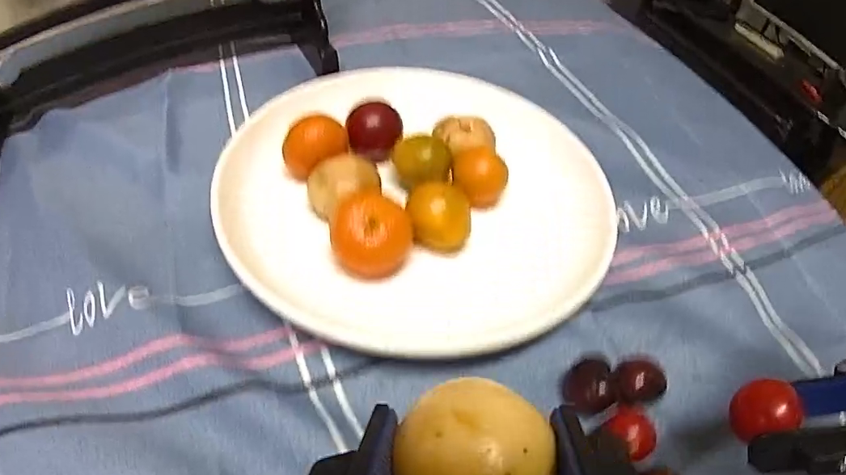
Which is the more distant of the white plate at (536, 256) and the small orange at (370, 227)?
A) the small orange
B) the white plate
B
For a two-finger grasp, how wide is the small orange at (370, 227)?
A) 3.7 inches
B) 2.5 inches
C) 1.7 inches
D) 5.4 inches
C
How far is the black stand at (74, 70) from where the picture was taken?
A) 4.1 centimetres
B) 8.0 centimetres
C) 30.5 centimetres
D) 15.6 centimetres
C
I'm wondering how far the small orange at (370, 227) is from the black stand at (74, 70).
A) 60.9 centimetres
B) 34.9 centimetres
B
